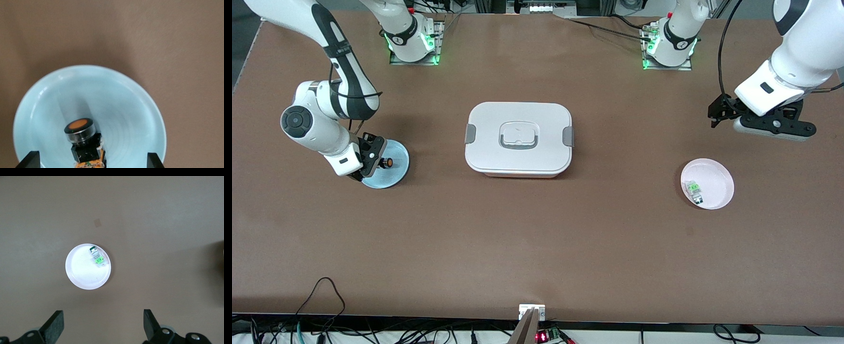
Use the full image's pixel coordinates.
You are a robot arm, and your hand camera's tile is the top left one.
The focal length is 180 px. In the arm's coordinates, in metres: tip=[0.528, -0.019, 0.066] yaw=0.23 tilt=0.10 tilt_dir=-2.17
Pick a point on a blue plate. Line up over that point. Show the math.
Blue plate: pixel (39, 113)
Where the gripper would land: (102, 128)
Error right in the picture ≈ -0.079 m
Error up in the picture ≈ 0.018 m
Picture right, in the arm's axes = (cos(yaw), sin(yaw)) = (cos(0.23), sin(0.23)) = (0.974, 0.228)
Picture up, in the arm's axes = (-sin(yaw), cos(yaw)) = (-0.228, 0.974)
Move = error right × picture right + error up × picture up = -0.079 × (0.974, 0.228) + 0.018 × (-0.228, 0.974) = (-0.081, 0.000) m
Target = tip + move = (0.528, -0.019) + (-0.081, 0.000) = (0.447, -0.019) m
Distance to move = √((-0.081)² + 0.000²) = 0.081 m
Lined up before the move (within 0.02 m)? 0.081 ≥ 0.02, so no
